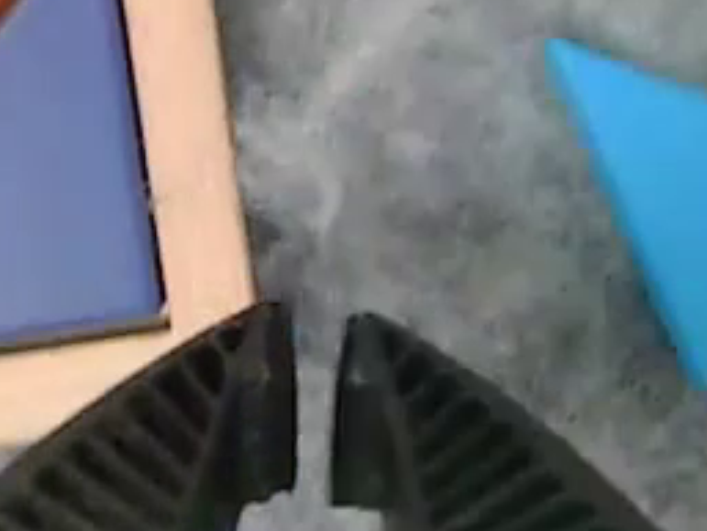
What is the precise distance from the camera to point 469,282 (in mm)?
159

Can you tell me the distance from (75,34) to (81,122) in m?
0.010

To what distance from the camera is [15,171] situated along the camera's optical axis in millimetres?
144

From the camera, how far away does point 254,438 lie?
0.120 metres

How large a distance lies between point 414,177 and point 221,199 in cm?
2.6

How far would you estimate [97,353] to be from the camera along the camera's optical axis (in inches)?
5.85

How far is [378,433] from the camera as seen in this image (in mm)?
115

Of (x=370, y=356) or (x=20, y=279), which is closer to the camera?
(x=370, y=356)

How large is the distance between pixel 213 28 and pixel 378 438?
0.185ft

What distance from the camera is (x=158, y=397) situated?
11.5 centimetres

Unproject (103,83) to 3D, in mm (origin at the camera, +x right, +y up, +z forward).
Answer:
(-29, 21, 144)

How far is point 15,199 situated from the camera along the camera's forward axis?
0.473 ft

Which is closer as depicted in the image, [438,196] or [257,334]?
[257,334]

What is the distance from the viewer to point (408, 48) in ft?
0.511

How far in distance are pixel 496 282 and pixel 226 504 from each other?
0.056m

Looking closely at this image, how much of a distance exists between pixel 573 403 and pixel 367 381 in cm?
5.2

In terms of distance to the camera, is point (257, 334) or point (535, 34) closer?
point (257, 334)

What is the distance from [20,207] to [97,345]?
18mm

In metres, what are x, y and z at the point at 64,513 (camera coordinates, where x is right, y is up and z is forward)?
(-0.022, -0.019, 0.099)

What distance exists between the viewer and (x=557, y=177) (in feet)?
0.521

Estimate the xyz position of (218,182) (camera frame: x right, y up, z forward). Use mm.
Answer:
(-16, 10, 146)
